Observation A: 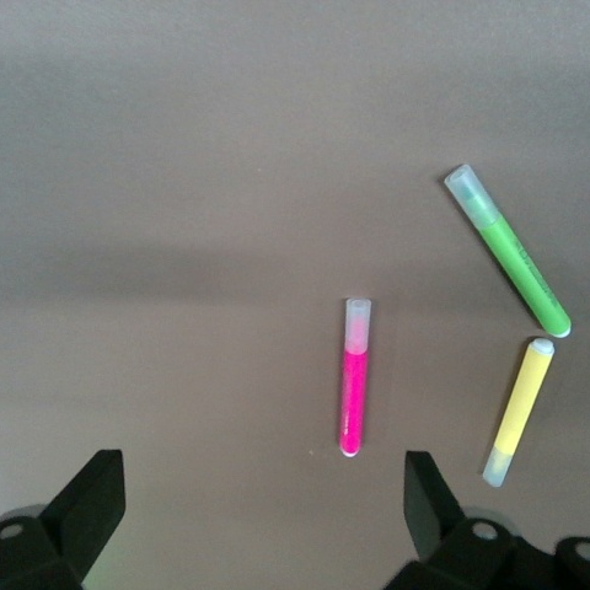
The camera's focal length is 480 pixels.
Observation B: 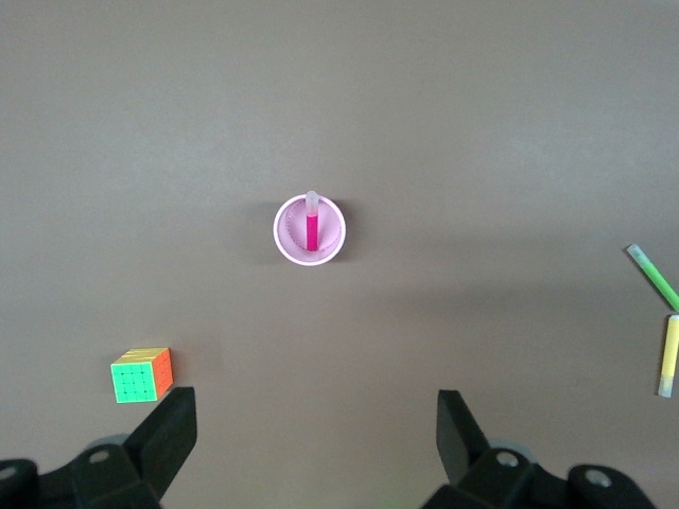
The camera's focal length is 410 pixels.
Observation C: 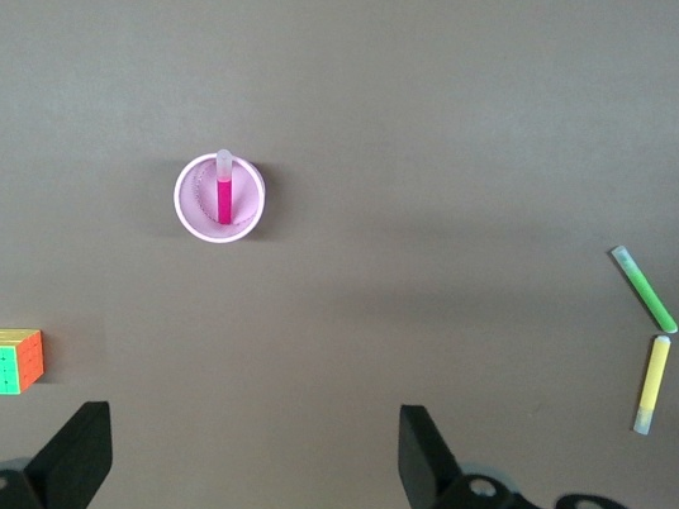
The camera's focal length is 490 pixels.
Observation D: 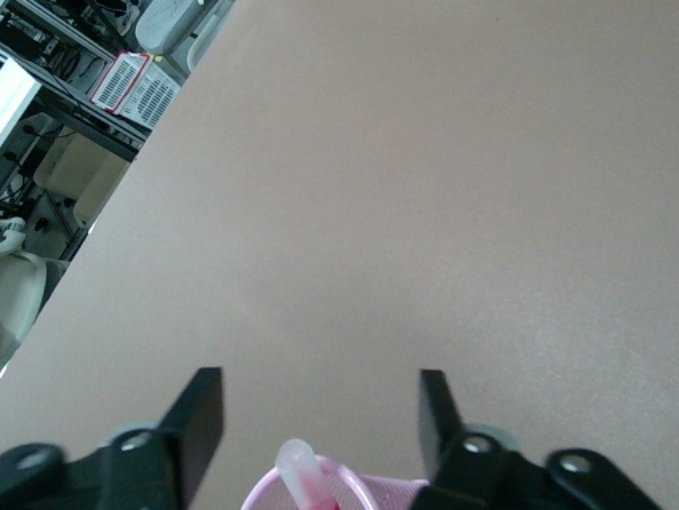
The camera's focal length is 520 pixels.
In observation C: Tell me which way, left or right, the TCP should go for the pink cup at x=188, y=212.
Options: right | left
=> left
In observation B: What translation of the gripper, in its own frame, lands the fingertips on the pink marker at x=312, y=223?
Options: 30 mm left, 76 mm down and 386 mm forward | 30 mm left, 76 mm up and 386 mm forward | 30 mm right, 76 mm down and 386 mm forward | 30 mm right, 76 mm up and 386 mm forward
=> 30 mm left, 76 mm up and 386 mm forward
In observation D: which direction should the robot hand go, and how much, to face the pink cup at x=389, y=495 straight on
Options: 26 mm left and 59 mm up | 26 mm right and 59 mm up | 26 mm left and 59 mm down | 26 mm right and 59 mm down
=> 26 mm right and 59 mm down
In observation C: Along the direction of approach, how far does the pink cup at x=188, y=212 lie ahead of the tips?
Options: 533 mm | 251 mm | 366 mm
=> 366 mm
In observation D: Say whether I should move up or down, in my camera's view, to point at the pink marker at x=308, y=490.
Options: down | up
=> down
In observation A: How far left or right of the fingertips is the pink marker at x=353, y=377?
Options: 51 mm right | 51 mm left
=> 51 mm right
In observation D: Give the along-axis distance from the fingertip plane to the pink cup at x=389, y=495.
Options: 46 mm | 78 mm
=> 46 mm
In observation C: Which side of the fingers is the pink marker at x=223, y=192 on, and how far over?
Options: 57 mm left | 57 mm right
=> 57 mm left
